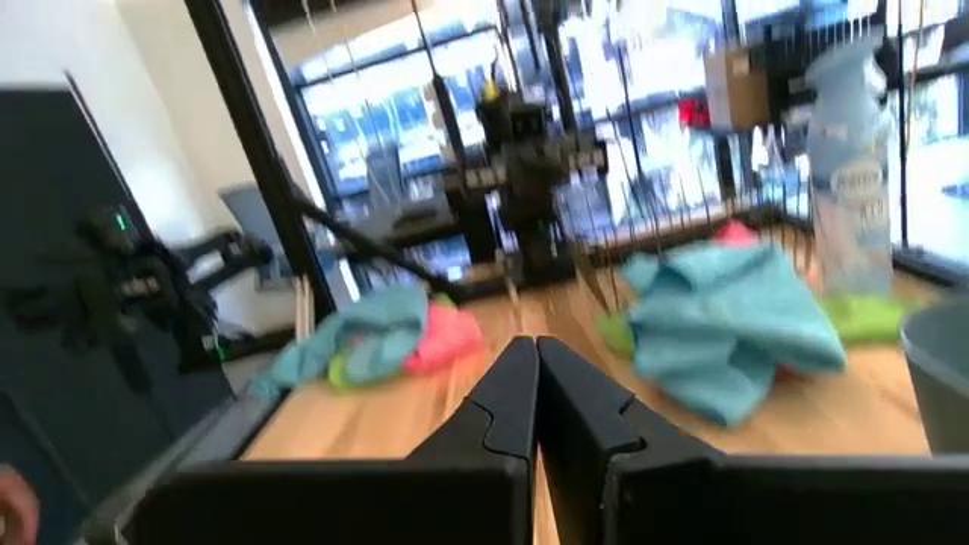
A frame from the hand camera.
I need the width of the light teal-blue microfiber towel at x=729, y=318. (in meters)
About 0.154 m across.
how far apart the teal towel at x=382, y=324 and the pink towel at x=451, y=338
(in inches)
About 3.8 in, straight-line.
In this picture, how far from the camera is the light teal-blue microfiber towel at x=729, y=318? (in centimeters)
About 38.5 cm from the camera.
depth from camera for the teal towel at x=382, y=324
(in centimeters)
About 63.8 cm.
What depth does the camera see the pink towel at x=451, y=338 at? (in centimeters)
The camera is 61.6 cm from the pink towel at x=451, y=338.
